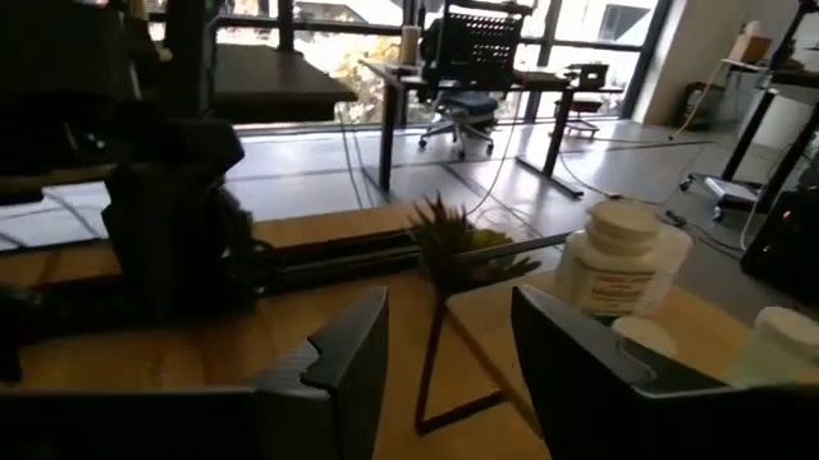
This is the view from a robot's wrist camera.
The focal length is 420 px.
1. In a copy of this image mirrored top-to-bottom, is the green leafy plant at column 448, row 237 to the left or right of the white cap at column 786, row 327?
left
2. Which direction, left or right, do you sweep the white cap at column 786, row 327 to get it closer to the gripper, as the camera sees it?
left
